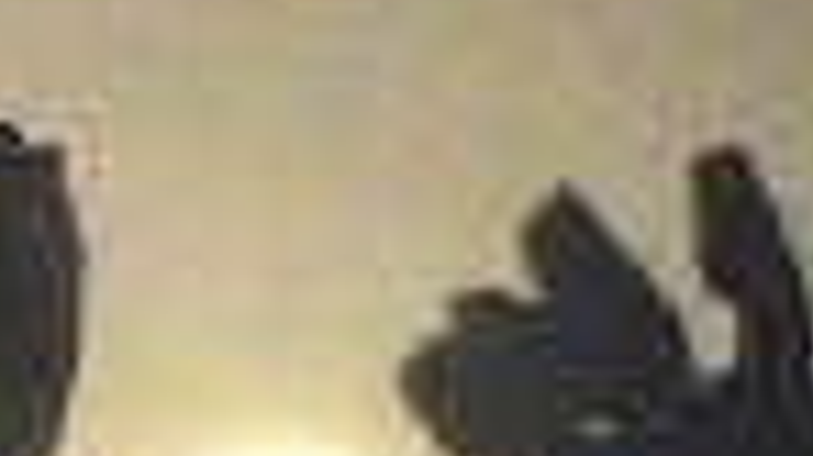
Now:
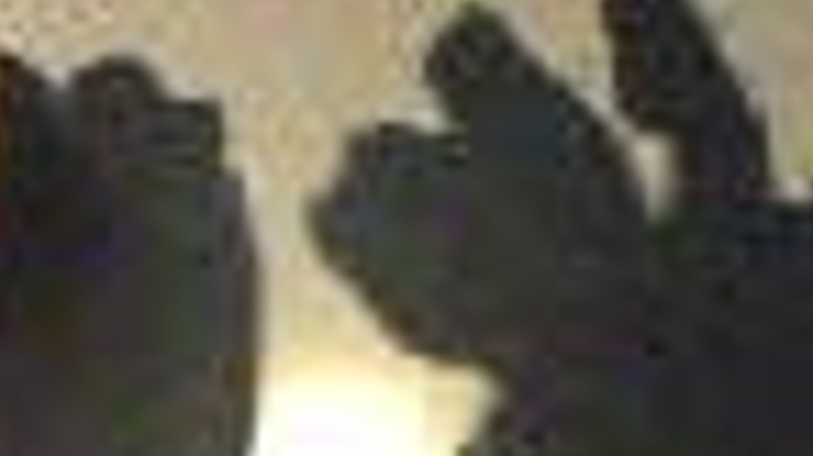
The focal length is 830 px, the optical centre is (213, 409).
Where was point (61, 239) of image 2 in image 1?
out of view
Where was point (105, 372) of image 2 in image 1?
out of view
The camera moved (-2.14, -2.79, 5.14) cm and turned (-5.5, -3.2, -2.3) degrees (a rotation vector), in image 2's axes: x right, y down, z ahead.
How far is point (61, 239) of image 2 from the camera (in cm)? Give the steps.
Match in image 1: out of view, so can't triangulate
Depth by eye ≈ 12.8 cm
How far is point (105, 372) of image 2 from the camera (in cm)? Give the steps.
Match in image 1: out of view, so can't triangulate
Depth by eye ≈ 11.8 cm
